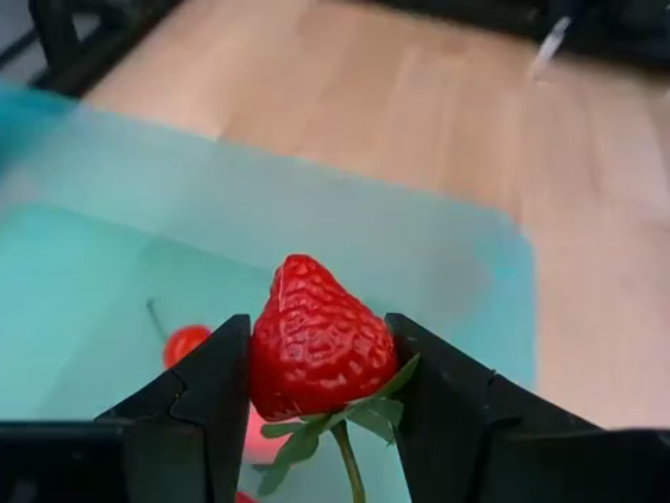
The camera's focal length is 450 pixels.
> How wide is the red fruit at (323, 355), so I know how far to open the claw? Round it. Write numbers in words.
three centimetres
